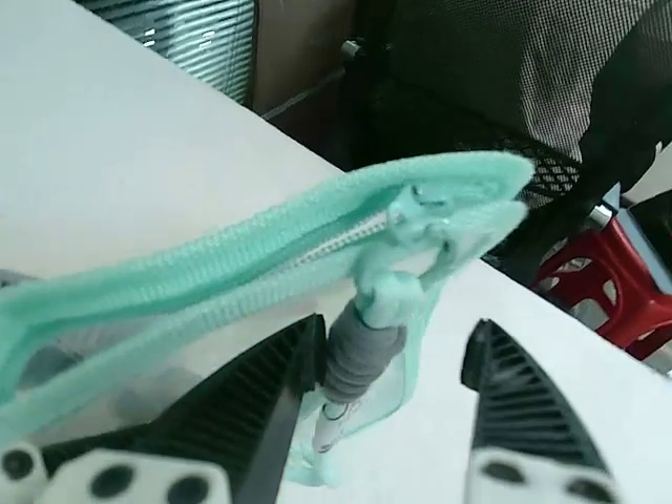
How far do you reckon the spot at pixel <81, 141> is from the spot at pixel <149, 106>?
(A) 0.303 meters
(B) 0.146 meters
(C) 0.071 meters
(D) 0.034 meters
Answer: (C) 0.071 meters
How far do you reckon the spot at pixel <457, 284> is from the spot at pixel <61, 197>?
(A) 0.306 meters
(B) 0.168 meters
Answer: (A) 0.306 meters
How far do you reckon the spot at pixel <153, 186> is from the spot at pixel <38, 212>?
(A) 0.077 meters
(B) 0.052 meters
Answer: (A) 0.077 meters
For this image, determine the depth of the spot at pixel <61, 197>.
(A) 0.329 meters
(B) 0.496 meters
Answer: (A) 0.329 meters
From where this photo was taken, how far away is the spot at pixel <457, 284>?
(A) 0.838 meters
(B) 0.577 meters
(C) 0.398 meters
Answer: (C) 0.398 meters
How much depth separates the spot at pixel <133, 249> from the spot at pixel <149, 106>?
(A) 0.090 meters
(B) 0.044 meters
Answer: (A) 0.090 meters
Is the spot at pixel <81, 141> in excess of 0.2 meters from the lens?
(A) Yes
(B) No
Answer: (A) Yes
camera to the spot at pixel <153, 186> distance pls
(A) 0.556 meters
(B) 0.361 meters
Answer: (B) 0.361 meters
